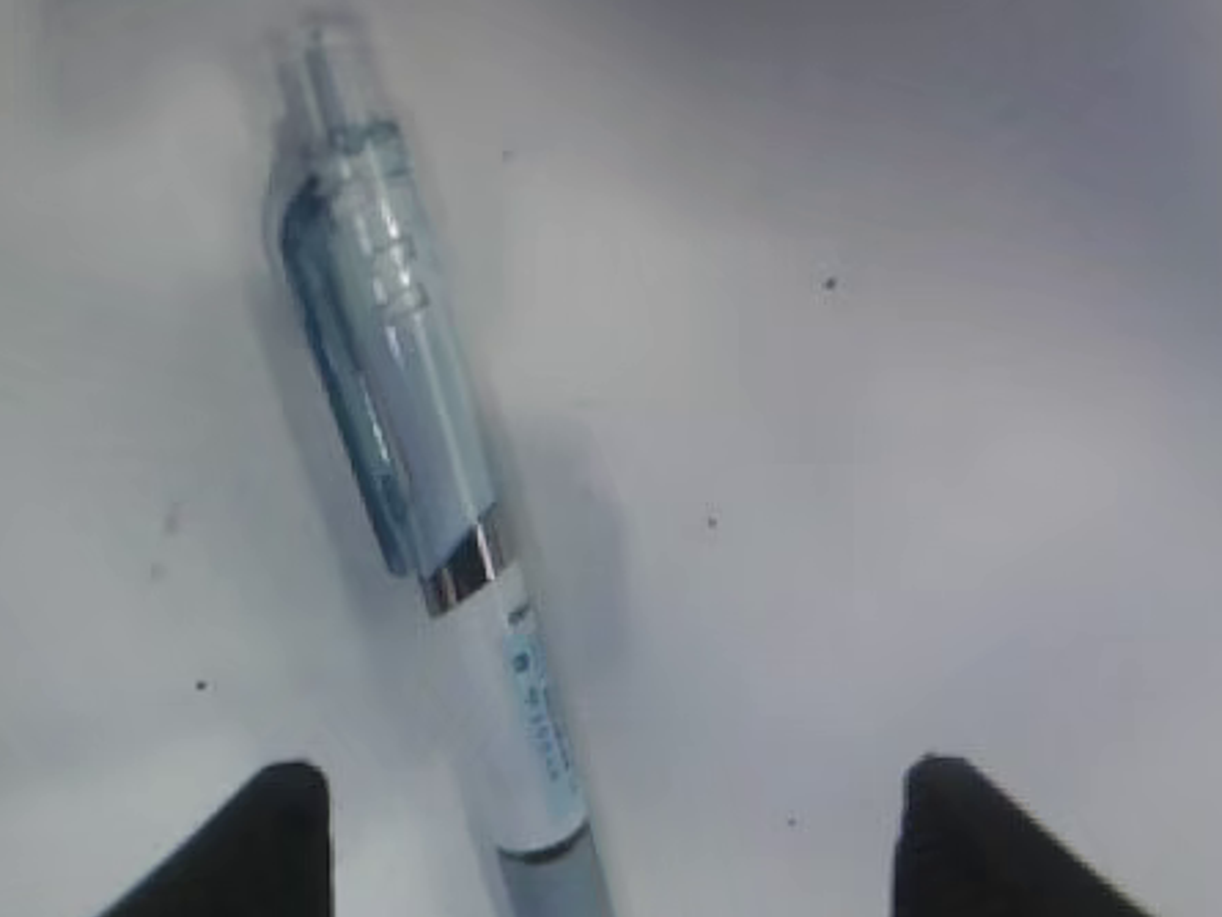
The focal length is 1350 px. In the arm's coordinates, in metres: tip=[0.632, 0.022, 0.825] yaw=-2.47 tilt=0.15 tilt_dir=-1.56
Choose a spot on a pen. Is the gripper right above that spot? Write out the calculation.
Pen: at (454, 572)
Going straight down, the gripper lands at: (580, 676)
Error right in the image: about -0.015 m
Error up in the image: about 0.017 m
Image right, in the arm's axes = (cos(yaw), sin(yaw)) = (cos(-2.47), sin(-2.47)) = (-0.783, -0.622)
Image up, in the arm's axes = (-sin(yaw), cos(yaw)) = (0.622, -0.783)
Move = error right * image right + error up * image up = -0.015 * (-0.783, -0.622) + 0.017 * (0.622, -0.783) = (0.022, -0.004) m
New position = tip + move = (0.632, 0.022) + (0.022, -0.004) = (0.654, 0.018) m
Distance to move = sqrt(0.022^2 + (-0.004)^2) = 0.022 m
Lined up (within 0.02 m)? 0.022 >= 0.02, so no
